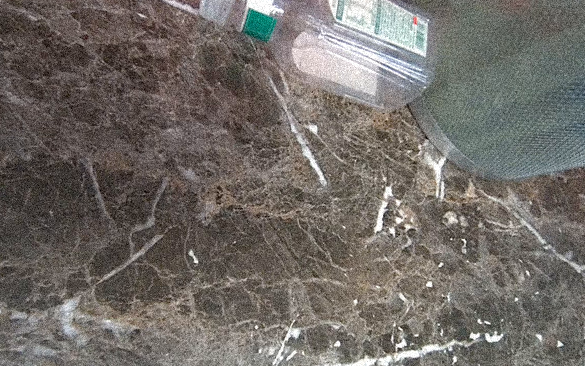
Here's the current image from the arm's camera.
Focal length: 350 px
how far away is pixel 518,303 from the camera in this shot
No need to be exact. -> 32 cm
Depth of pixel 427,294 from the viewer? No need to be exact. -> 28 cm
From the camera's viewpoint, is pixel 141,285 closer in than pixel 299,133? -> Yes
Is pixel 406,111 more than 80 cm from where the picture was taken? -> No
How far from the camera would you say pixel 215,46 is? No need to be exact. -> 25 cm
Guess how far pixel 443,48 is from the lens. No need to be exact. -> 27 cm
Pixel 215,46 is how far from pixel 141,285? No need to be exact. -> 16 cm
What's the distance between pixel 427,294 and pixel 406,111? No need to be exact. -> 15 cm
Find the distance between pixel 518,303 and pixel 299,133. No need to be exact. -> 25 cm
